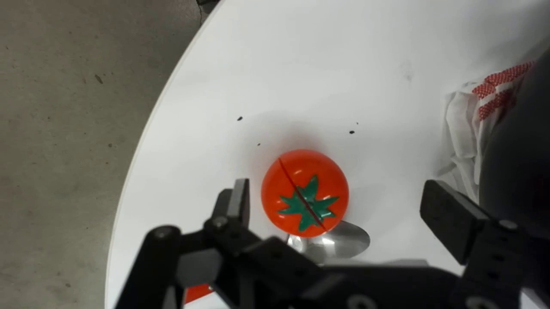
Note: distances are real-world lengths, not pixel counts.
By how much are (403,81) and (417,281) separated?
166 millimetres

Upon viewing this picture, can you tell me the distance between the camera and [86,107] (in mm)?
982

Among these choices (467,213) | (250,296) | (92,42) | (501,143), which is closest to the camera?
(250,296)

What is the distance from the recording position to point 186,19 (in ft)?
3.06

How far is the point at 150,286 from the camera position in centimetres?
8.5

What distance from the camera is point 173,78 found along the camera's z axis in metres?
0.21

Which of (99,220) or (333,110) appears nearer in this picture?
(333,110)

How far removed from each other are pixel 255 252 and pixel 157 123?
0.16 metres

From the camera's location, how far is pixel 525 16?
213 mm

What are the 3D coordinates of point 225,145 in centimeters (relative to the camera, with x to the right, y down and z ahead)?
(-3.5, -0.7, 22.9)

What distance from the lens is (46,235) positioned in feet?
3.54

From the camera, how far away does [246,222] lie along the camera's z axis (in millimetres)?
134

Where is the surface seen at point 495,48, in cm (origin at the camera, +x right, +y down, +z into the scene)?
(15.2, -7.4, 21.8)

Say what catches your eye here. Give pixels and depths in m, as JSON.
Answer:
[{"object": "red-checked cloth", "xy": [464, 120], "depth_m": 0.220}, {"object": "spoon", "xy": [343, 242], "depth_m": 0.227}, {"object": "red tomato", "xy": [303, 178], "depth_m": 0.188}]

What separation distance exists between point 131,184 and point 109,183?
0.93m

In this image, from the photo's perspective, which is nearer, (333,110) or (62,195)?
(333,110)

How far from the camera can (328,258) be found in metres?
0.23
